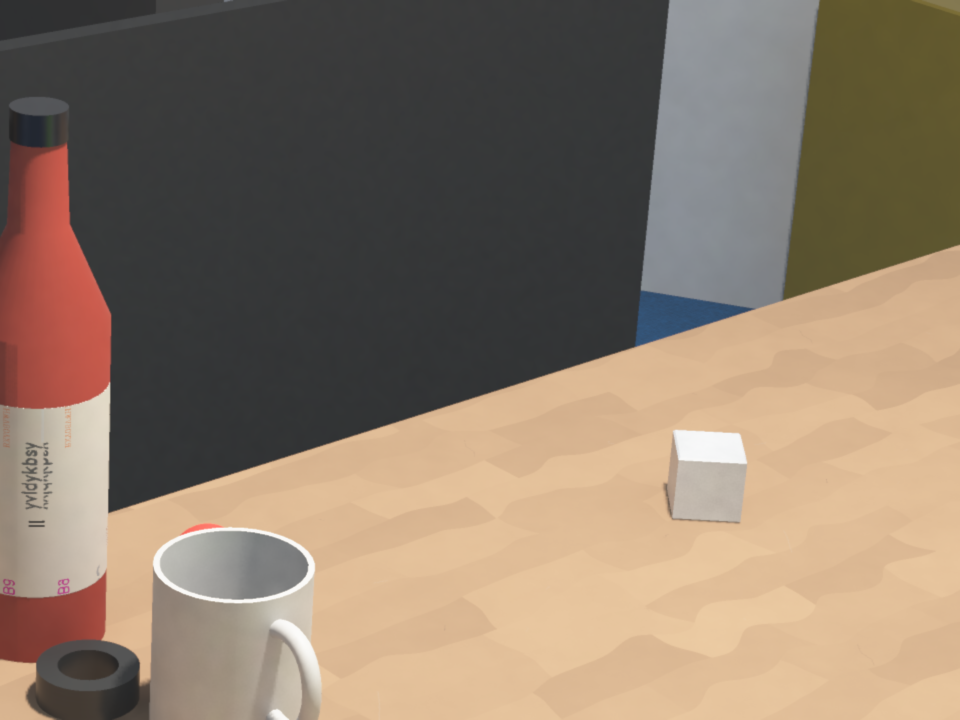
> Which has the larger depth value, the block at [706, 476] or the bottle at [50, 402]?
The block
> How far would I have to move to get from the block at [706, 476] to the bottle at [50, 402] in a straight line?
Approx. 0.45 meters
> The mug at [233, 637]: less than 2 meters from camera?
Yes
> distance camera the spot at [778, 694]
Approx. 1.50 meters
